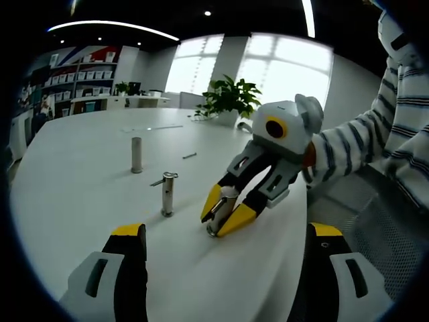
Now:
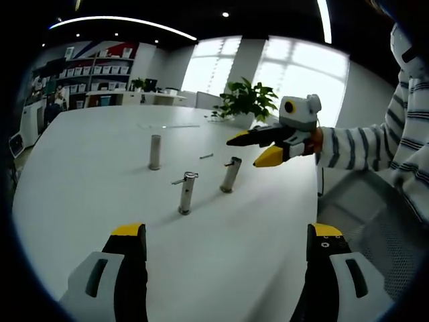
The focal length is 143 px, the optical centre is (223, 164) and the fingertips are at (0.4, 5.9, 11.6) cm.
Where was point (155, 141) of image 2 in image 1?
[135, 143]
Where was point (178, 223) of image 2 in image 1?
[162, 225]
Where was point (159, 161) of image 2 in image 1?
[141, 163]
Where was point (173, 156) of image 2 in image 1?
[157, 158]
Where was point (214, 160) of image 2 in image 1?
[198, 159]
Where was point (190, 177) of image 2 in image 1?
[168, 177]
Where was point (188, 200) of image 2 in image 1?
[170, 201]
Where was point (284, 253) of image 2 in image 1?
[283, 250]
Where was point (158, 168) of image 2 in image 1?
[140, 170]
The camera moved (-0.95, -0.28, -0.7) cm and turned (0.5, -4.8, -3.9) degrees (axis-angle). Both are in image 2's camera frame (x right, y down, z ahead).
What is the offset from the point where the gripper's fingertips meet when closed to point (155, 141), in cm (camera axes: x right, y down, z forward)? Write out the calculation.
Match in image 1: (135, 143)
Lens distortion: too large to triangulate
Depth ≈ 23.0 cm
Right of the camera ≈ -12.1 cm
Down from the camera ≈ -4.2 cm
Offset = (right, down, depth) − fingertips = (-12.1, -4.2, 23.0) − (0.4, 5.9, 11.6) = (-12.5, -10.1, 11.4) cm
Would closing now pinch that exact spot? no
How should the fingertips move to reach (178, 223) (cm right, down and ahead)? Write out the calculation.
Match in image 1: (162, 225)
Lens distortion: too large to triangulate
Depth ≈ 16.9 cm
Right of the camera ≈ -5.9 cm
Down from the camera ≈ 7.6 cm
Offset = (right, down, depth) − fingertips = (-5.9, 7.6, 16.9) − (0.4, 5.9, 11.6) = (-6.3, 1.7, 5.3) cm
Would closing now pinch that exact spot? no
